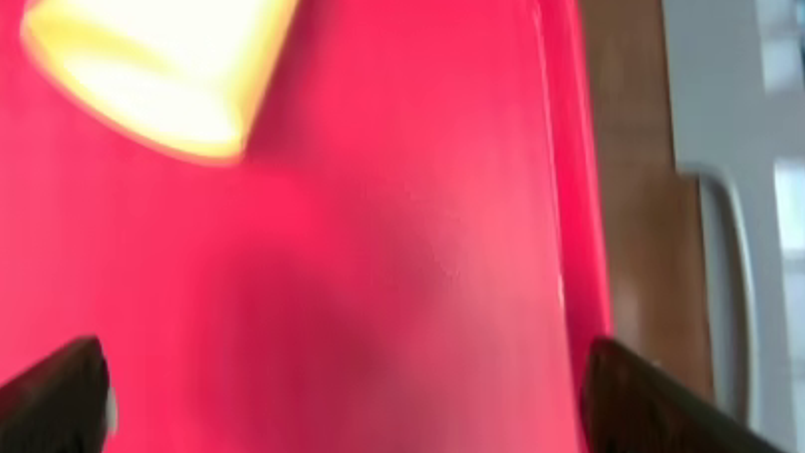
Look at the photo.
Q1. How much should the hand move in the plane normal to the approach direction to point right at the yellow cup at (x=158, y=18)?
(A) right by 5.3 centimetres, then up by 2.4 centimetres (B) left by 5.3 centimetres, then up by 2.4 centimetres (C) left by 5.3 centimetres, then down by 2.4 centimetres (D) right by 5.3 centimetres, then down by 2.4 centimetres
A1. (B)

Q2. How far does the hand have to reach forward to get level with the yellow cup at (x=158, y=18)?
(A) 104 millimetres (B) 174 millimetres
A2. (A)

